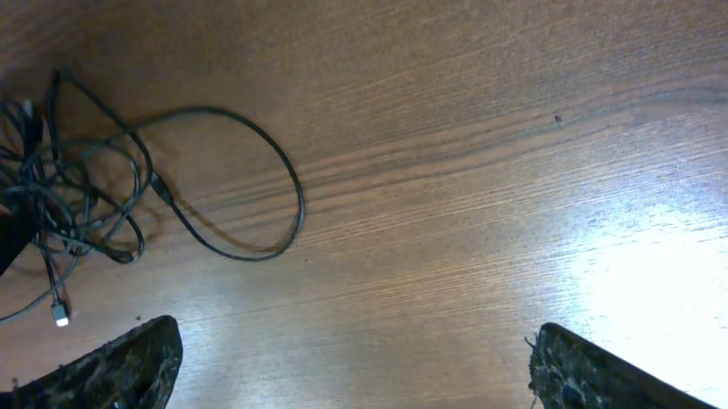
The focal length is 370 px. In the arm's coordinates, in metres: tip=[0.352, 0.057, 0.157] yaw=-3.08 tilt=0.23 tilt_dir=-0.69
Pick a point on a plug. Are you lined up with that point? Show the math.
Plug: at (59, 310)
Spot straight below the gripper: (403, 191)
Error right in the image: about -0.313 m
Error up in the image: about -0.127 m
Image right, in the arm's axes = (cos(yaw), sin(yaw)) = (cos(-3.08), sin(-3.08)) = (-0.998, -0.062)
Image up, in the arm's axes = (-sin(yaw), cos(yaw)) = (0.062, -0.998)
Move = error right * image right + error up * image up = -0.313 * (-0.998, -0.062) + (-0.127) * (0.062, -0.998) = (0.304, 0.146) m
New position = tip + move = (0.352, 0.057) + (0.304, 0.146) = (0.656, 0.203) m
Length of the move = sqrt(0.304^2 + 0.146^2) = 0.337 m
Lined up (within 0.02 m)? 0.337 >= 0.02, so no
